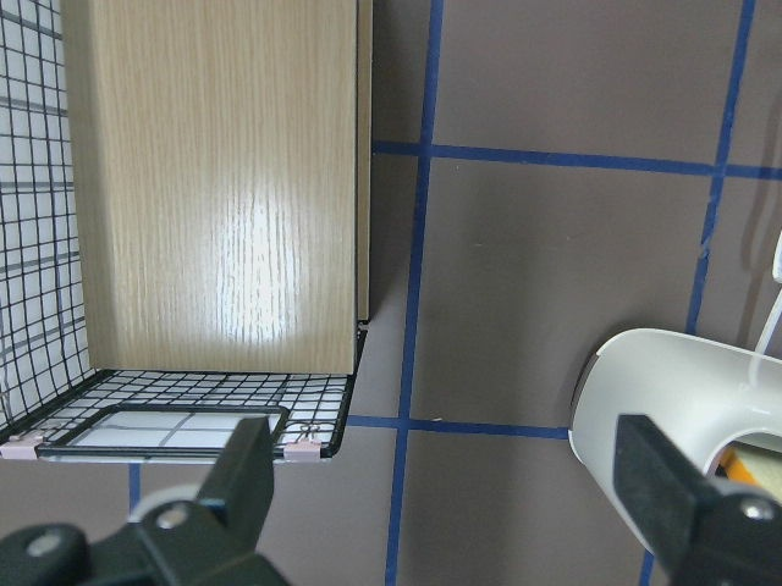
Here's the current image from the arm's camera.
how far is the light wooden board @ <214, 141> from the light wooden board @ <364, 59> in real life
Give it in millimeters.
121
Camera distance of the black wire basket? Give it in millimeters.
374
